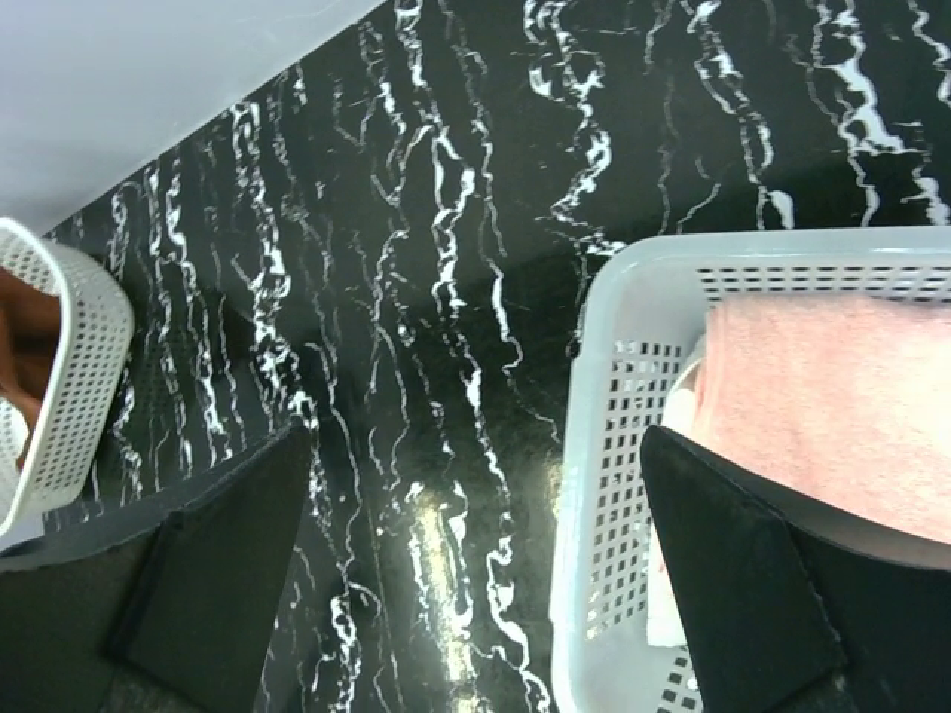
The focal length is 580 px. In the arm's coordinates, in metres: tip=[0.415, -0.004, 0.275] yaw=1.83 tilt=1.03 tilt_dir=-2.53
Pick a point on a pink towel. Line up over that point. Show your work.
Pink towel: pixel (832, 416)
Spot straight below the gripper: (679, 414)
Error right in the image ~ 0.085 m
Error up in the image ~ 0.000 m
Image right, in the arm's axes = (cos(yaw), sin(yaw)) = (cos(1.83), sin(1.83)) = (-0.256, 0.967)
Image up, in the arm's axes = (-sin(yaw), cos(yaw)) = (-0.967, -0.256)
Move = error right * image right + error up * image up = 0.085 * (-0.256, 0.967) + 0.000 * (-0.967, -0.256) = (-0.022, 0.082) m
New position = tip + move = (0.415, -0.004) + (-0.022, 0.082) = (0.393, 0.078) m
Distance to move = sqrt((-0.022)**2 + 0.082**2) = 0.085 m
Lined up already (within 0.02 m)? 0.085 >= 0.02, so no
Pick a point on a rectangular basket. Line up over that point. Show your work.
Rectangular basket: pixel (596, 492)
Spot straight below the gripper: (679, 414)
Error right in the image ~ -0.025 m
Error up in the image ~ -0.038 m
Image right, in the arm's axes = (cos(yaw), sin(yaw)) = (cos(1.83), sin(1.83)) = (-0.256, 0.967)
Image up, in the arm's axes = (-sin(yaw), cos(yaw)) = (-0.967, -0.256)
Move = error right * image right + error up * image up = -0.025 * (-0.256, 0.967) + (-0.038) * (-0.967, -0.256) = (0.043, -0.014) m
New position = tip + move = (0.415, -0.004) + (0.043, -0.014) = (0.458, -0.018) m
Distance to move = sqrt(0.043**2 + (-0.014)**2) = 0.045 m
Lined up already (within 0.02 m)? 0.045 >= 0.02, so no
